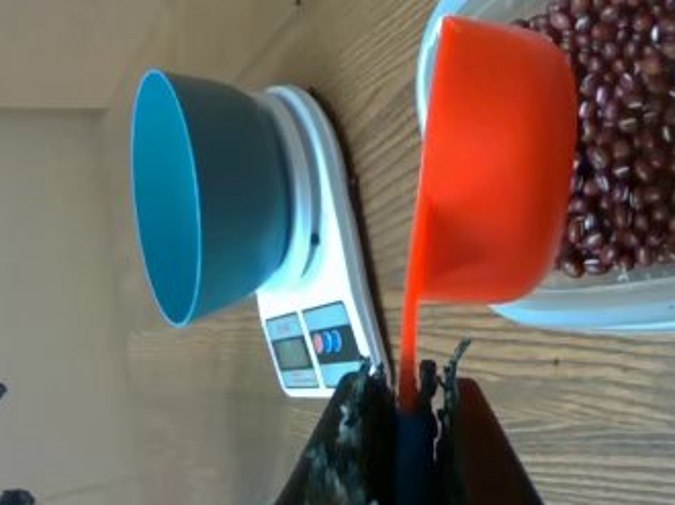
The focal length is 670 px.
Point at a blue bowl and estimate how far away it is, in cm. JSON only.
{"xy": [213, 199], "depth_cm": 36.7}
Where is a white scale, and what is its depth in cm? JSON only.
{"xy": [311, 297], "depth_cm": 44.4}
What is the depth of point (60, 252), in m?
1.074
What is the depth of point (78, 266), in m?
1.089
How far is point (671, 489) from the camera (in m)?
0.250
